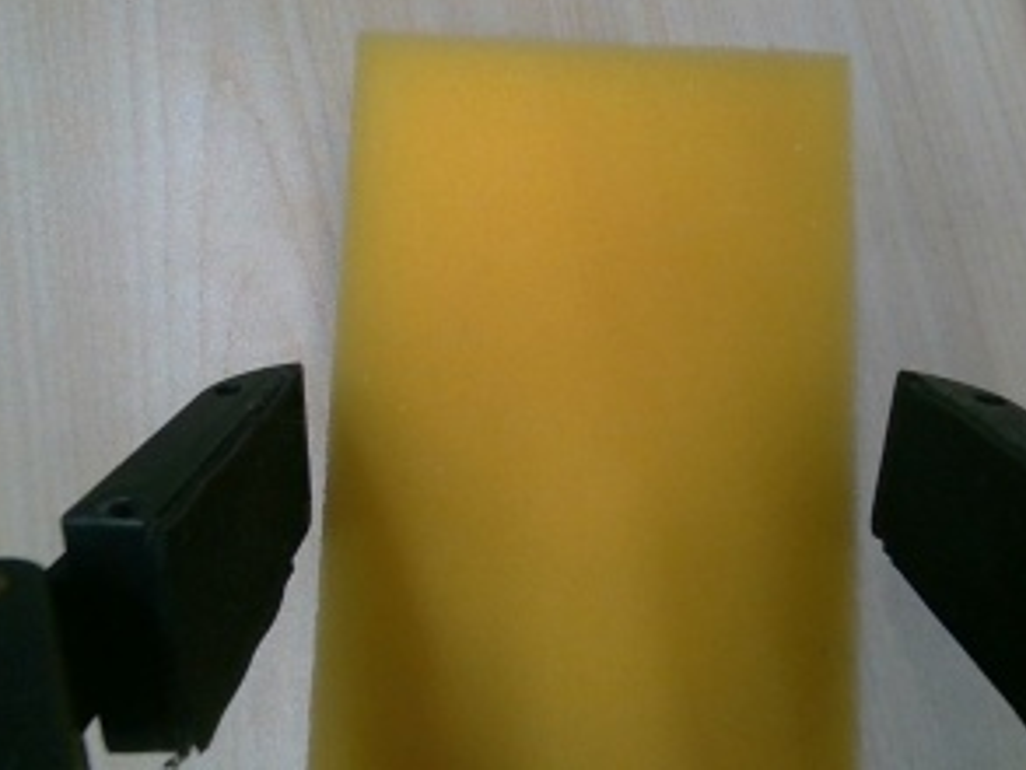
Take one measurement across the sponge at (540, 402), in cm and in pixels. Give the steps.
Actual size ≈ 5.8 cm
Edges: (334, 402), (849, 402)
Size in pixels = 849 - 334 = 515 px
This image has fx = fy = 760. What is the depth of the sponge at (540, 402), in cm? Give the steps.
Distance from the camera = focal length × actual size / size in pixels = 760 × 5.8 / 515 = 8.6 cm
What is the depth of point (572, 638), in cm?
8.1
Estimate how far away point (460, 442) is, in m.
0.084
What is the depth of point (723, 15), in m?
0.142
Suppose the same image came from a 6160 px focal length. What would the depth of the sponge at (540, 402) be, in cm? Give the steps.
Distance from the camera = focal length × actual size / size in pixels = 6160 × 5.8 / 515 = 69.4 cm
